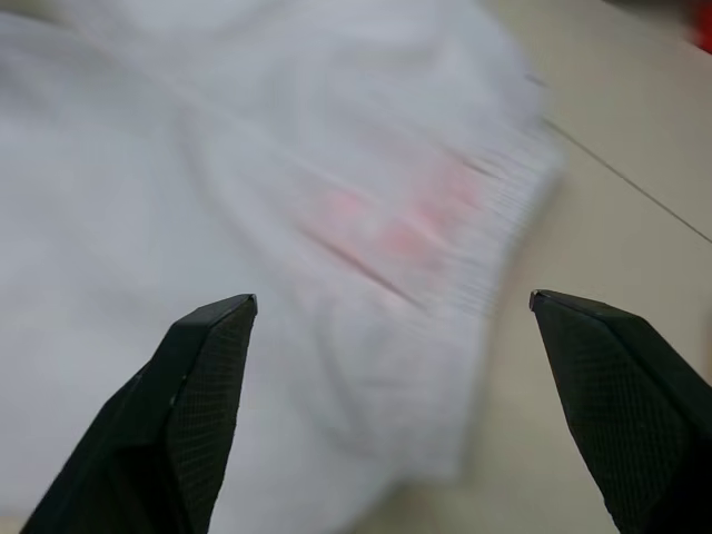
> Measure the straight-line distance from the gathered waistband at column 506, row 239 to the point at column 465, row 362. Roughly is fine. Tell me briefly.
About 0.07 metres apart.
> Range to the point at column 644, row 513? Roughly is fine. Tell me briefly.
Approximately 0.06 metres.
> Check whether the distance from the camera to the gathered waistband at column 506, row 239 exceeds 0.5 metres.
No
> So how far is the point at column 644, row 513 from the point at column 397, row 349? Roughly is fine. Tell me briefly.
roughly 0.14 metres
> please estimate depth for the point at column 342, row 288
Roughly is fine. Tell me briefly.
It's roughly 0.22 metres from the lens.
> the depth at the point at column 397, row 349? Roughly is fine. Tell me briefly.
0.21 metres.
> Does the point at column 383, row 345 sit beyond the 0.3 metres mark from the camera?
No
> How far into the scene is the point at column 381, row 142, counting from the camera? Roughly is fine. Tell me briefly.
The depth is 0.25 metres.
